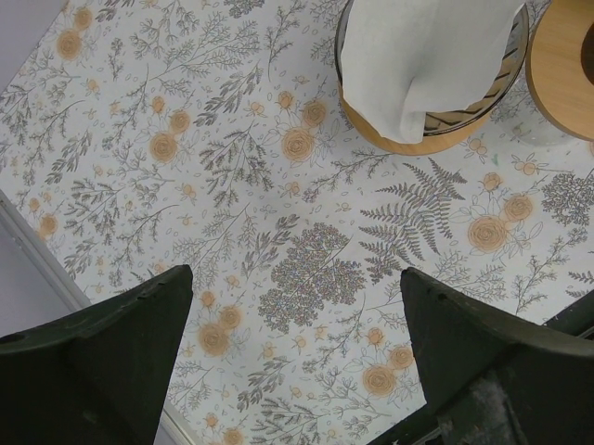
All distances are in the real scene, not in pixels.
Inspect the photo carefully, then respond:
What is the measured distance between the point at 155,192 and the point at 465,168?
1.270 feet

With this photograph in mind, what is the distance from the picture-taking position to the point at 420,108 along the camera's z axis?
0.20 m

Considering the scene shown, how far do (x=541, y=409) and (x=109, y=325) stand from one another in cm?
9.0

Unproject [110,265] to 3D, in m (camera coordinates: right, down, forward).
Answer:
(-0.267, 0.057, 0.513)

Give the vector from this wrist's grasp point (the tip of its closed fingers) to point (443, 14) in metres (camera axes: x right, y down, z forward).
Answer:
(0.096, -0.156, 0.083)

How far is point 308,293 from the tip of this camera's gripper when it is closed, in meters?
0.31

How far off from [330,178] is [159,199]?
0.765 ft

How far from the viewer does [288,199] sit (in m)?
0.45

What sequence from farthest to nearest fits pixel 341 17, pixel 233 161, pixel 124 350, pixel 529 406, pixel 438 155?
pixel 233 161 → pixel 438 155 → pixel 341 17 → pixel 124 350 → pixel 529 406

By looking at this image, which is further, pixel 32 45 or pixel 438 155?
pixel 32 45

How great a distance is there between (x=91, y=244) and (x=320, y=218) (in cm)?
33.6

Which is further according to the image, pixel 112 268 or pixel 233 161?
pixel 112 268

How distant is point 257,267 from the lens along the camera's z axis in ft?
1.52

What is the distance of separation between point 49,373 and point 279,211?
1.271ft

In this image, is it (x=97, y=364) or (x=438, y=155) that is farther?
(x=438, y=155)

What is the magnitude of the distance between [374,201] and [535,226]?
17.3 centimetres

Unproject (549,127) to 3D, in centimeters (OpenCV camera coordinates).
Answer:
(26.3, -10.3, 37.4)

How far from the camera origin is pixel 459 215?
1.319 feet

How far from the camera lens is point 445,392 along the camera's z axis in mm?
102

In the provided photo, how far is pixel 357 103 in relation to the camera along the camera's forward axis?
205mm

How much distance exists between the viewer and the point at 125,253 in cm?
50.6

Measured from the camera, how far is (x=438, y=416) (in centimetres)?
10.7

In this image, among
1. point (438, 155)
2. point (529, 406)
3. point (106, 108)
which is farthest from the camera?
point (106, 108)

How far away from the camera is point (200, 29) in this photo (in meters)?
0.45

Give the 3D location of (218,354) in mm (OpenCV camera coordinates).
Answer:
(-108, 174, 487)

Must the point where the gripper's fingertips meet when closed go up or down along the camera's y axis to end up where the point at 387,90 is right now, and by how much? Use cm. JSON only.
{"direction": "up", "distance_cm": 10.3}

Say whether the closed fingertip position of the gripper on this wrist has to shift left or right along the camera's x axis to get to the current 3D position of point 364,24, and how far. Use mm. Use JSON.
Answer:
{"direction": "right", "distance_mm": 39}
